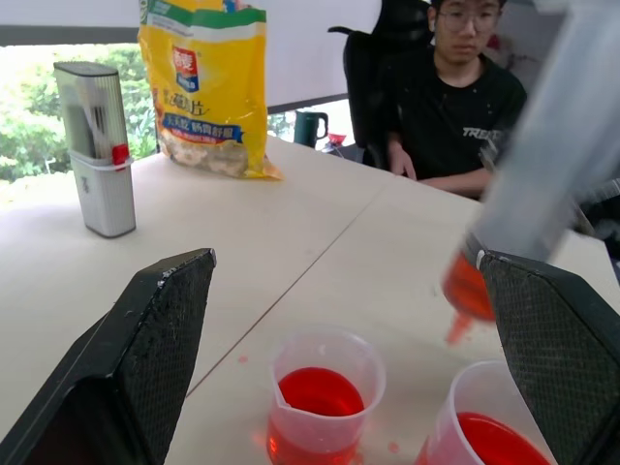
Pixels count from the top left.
Looking through the camera, point (590, 298) is about 6.9 cm away.
Between point (110, 69) and point (549, 355), the one more in the foreground is point (549, 355).
Measured from the camera, point (515, 259) is 8.7 cm away.
Seen from the camera, point (182, 77) lies at a depth of 57.1 cm.
